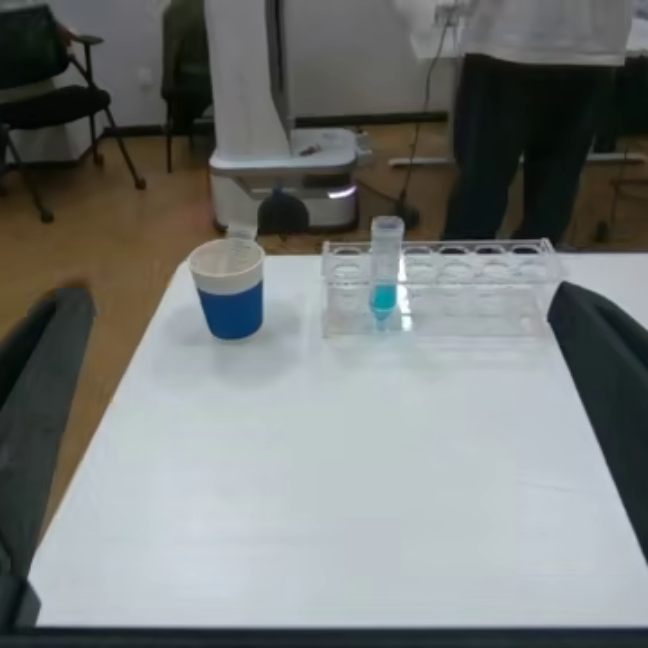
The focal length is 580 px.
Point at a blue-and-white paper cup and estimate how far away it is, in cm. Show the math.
Position in the image: (224, 260)
Opposite edges: (226, 240), (226, 339)
Apparent size = 339 − 240 = 99 px
Actual size ≈ 10.4 cm
Depth = focal length × actual size / apparent size = 580 × 10.4 / 99 = 60.9 cm
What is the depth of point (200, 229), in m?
2.437
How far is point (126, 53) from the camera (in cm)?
333.3
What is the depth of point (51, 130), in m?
3.064
